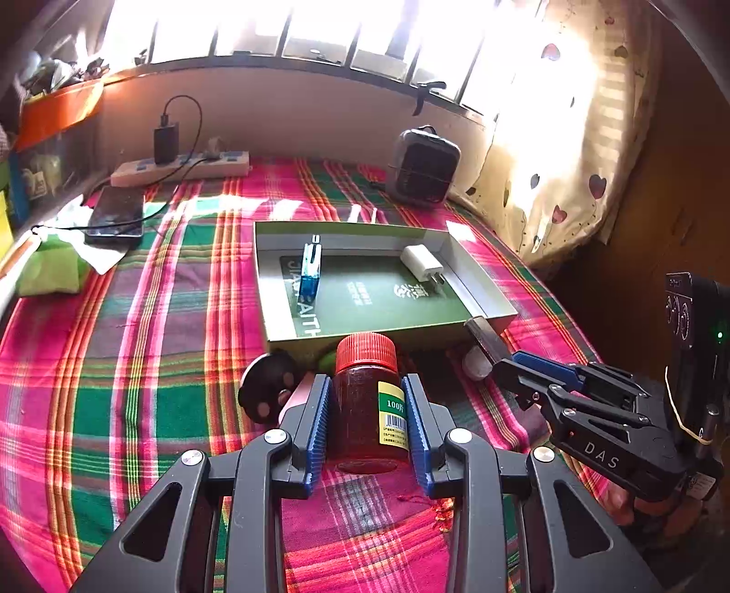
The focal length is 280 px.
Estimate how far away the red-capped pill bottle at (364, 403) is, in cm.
10.8
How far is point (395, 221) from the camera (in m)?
0.412
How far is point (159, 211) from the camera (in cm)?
27.9
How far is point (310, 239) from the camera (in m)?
0.284
